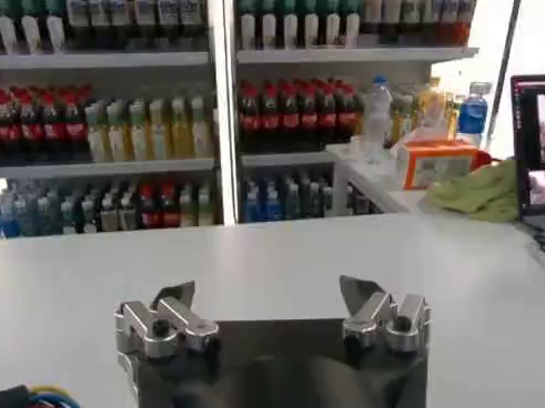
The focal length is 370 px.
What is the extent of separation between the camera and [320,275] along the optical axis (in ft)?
1.580

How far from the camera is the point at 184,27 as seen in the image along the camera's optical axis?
4.009 ft

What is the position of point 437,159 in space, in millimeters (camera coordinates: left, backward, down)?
(-346, -781, -94)

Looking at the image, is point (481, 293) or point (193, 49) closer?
point (481, 293)

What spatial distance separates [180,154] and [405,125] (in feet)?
2.764

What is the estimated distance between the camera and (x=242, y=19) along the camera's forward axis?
1.203 m

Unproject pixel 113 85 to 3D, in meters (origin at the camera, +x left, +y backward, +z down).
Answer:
(0.664, -1.514, -0.493)

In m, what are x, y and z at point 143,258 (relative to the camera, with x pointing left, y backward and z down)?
(0.185, -0.518, 0.079)

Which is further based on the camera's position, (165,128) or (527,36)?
(527,36)

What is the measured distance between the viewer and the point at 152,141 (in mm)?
1287

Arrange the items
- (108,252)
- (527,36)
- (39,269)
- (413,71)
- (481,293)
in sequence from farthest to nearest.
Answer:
(527,36) > (413,71) > (108,252) > (39,269) > (481,293)

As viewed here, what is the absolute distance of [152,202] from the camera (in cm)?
134.3

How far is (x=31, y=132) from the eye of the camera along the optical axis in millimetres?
1211

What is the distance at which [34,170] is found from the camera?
1.227 metres

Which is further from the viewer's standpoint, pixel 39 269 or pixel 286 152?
pixel 286 152

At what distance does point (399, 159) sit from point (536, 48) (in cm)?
172.4

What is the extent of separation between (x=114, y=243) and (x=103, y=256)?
4.0 cm

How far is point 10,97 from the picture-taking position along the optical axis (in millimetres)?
1273

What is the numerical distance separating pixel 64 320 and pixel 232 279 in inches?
7.71

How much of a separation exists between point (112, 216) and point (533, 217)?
4.083 feet

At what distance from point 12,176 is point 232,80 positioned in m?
0.827

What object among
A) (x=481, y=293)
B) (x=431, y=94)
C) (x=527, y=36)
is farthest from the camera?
(x=527, y=36)

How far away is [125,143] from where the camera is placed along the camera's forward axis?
1275 mm
